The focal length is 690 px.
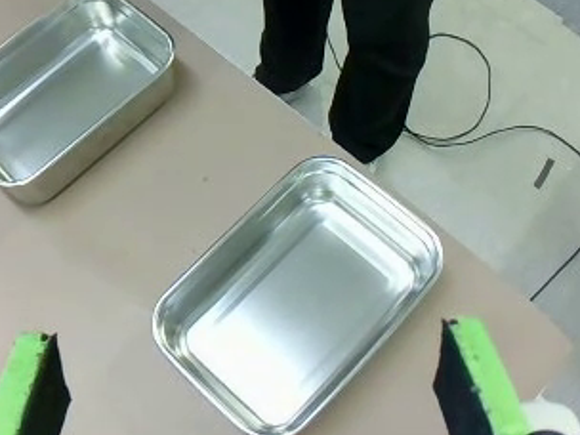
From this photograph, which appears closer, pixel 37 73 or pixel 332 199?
pixel 332 199

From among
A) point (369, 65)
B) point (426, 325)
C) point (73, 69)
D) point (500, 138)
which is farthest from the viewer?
point (500, 138)

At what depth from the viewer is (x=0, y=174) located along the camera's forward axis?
1.752ft

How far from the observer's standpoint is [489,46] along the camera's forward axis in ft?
5.525

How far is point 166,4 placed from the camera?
1765mm

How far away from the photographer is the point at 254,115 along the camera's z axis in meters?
0.574

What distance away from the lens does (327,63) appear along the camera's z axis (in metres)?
1.671

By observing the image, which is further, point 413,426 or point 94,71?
point 94,71

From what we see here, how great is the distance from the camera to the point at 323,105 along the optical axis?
1625mm

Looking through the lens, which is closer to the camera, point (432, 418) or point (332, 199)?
point (432, 418)

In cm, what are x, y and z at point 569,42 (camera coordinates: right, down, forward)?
(75.1, -44.4, 169.3)

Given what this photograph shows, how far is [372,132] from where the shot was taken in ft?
4.512

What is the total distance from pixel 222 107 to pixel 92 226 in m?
0.148

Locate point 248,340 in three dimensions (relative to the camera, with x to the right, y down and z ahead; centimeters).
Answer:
(-2.9, 9.0, 49.9)

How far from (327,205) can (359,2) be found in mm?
617

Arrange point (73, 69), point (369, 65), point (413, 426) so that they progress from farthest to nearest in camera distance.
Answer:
point (369, 65), point (73, 69), point (413, 426)

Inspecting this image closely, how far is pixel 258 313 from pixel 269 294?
0.017 m

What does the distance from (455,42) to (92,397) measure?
1453mm

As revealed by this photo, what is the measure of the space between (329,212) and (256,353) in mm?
120

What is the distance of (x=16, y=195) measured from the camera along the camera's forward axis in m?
0.506

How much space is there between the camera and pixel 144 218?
53.7 cm

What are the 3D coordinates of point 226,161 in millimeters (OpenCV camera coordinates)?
(-52, -46, 558)

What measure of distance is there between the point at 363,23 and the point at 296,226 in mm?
657
